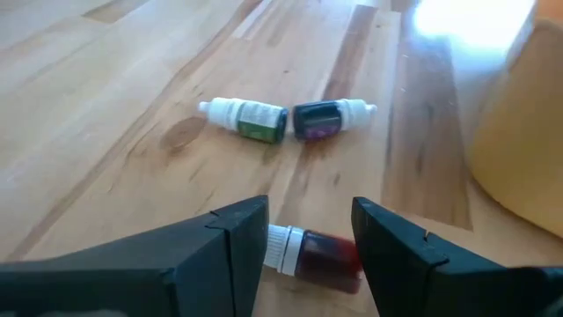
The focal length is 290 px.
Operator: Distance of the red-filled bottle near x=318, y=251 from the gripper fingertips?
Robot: 1.5 centimeters
